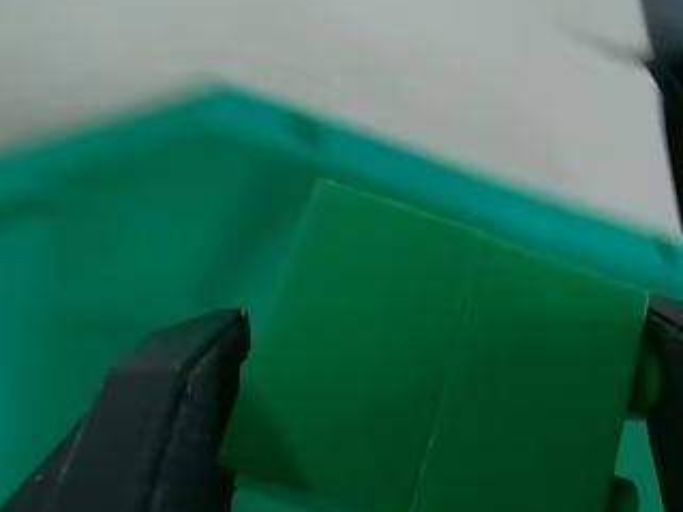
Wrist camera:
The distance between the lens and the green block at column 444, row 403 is 9 centimeters.
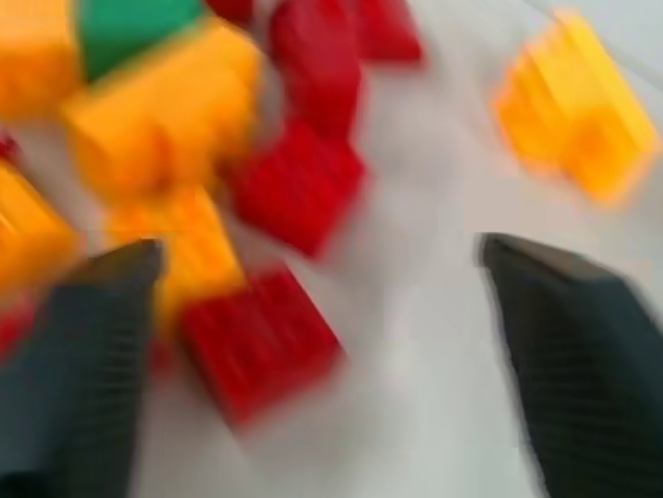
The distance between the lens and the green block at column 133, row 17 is 21 centimeters.
